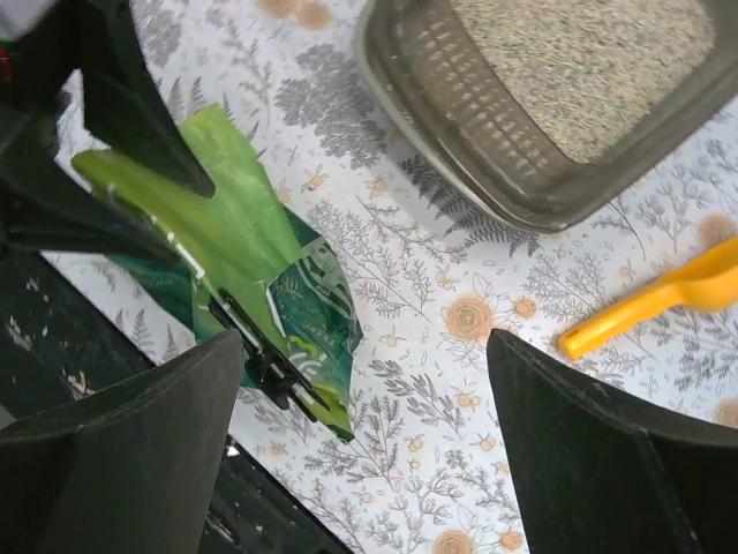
For the fingers to line up with the yellow scoop, the hand should shift 29.4cm to the right.
I need to move sideways to line up with the yellow handle, and the move is 24.9cm to the right.
From the end effector fingertips to the black clip @ [270, 368] it is 11.7cm.
In the pointing direction, the distance still to close between the jaws and the yellow scoop is 16.8cm.
